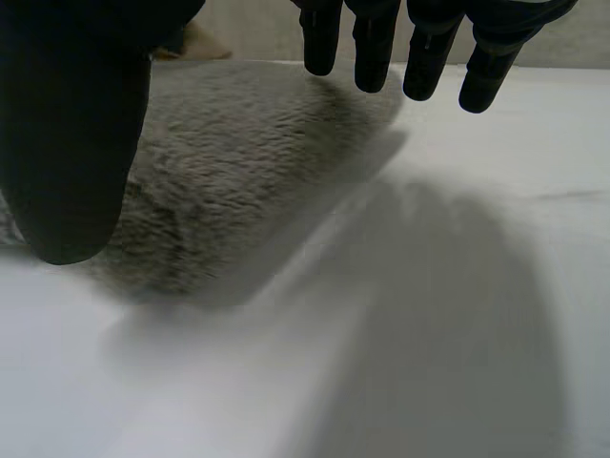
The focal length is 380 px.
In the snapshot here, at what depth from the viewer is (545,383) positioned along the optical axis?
0.10 m

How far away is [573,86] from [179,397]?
1.654 ft

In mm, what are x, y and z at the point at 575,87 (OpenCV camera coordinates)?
(306, -155, 417)

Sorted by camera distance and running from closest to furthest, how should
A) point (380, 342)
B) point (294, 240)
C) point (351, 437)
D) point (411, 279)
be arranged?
point (351, 437) → point (380, 342) → point (411, 279) → point (294, 240)

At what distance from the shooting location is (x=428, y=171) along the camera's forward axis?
22.0cm

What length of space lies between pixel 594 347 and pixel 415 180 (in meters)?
0.12

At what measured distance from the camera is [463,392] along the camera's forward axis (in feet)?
0.32

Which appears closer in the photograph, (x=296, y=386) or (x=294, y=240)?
(x=296, y=386)

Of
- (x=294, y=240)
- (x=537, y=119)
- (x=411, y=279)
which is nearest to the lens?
(x=411, y=279)

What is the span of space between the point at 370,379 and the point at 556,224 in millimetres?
118

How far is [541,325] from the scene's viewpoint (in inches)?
4.46

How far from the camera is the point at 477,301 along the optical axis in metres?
0.12

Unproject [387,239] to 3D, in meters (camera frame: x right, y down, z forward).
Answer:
(0.036, 0.006, 0.159)

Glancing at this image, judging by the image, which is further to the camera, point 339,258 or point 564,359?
point 339,258

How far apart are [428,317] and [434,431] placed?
0.123 feet

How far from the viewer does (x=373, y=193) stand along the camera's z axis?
0.646 feet

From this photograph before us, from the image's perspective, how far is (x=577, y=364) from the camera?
0.330 ft

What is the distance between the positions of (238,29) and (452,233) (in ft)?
2.65

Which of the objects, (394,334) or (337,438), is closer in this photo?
(337,438)

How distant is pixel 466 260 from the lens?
143mm

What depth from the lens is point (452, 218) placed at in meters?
0.17

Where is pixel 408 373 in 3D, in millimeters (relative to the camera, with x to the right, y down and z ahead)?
(29, 40, 102)

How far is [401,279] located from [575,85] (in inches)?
17.14
